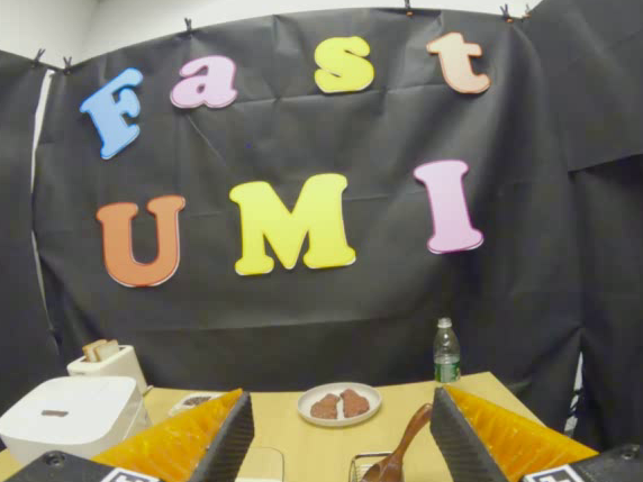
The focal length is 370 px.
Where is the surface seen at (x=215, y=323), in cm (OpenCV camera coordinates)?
(-32.3, 27.9, 103.4)

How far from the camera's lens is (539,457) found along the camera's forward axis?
74 millimetres

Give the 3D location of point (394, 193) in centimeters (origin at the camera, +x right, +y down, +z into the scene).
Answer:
(21.6, -16.1, 105.8)

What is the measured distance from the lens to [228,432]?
110mm

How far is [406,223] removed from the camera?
1.04 meters

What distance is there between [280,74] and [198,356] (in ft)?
3.49

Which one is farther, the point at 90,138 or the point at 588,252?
the point at 90,138

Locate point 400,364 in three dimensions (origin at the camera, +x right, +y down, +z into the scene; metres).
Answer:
(0.239, 0.426, 1.021)

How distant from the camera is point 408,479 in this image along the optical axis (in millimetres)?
468

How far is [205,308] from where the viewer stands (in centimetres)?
103.7

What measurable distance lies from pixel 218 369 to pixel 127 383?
47.4 centimetres

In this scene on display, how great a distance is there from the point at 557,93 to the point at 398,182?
70.5 cm

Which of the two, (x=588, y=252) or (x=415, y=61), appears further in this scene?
(x=415, y=61)

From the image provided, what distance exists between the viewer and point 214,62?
1.07 metres

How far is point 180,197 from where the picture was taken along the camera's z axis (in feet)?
3.48

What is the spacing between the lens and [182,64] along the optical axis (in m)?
1.08

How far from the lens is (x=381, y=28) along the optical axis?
1.08m

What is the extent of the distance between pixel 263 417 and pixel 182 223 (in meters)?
0.68

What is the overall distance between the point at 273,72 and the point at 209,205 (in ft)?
1.79

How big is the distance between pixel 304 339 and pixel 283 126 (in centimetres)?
74.7
